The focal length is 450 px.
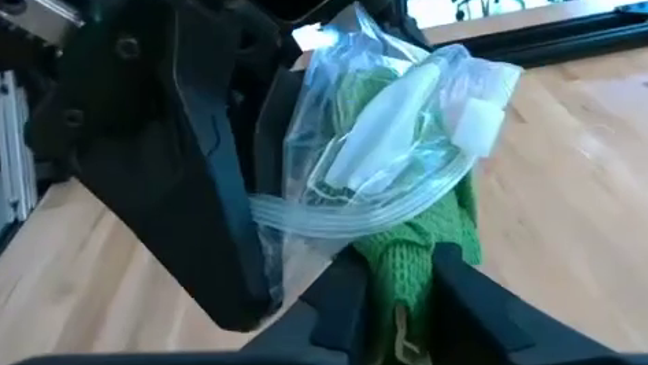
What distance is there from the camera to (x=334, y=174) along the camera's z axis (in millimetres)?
105

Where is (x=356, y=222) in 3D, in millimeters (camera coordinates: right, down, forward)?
(7, 9, 97)

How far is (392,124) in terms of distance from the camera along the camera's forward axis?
0.105 m

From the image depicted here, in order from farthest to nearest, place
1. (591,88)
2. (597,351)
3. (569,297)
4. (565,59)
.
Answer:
(565,59)
(591,88)
(569,297)
(597,351)

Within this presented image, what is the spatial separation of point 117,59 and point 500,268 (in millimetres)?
260

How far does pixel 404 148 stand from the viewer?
10.2cm

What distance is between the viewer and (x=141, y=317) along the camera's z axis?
32.3 cm

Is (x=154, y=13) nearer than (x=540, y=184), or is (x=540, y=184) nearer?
(x=154, y=13)

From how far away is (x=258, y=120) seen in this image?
0.460 feet

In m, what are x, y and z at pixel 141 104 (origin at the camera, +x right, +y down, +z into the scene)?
(-0.045, -0.019, 0.113)

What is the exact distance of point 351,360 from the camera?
62mm

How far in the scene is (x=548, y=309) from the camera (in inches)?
10.14

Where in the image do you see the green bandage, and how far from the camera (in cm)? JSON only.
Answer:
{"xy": [424, 258], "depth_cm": 9.0}

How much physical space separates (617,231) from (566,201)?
42mm

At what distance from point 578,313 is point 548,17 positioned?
491 millimetres

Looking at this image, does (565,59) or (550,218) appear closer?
(550,218)

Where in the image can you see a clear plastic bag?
[381,161]

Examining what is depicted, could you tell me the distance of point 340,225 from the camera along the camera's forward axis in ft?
0.328

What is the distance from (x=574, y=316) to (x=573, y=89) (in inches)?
11.26
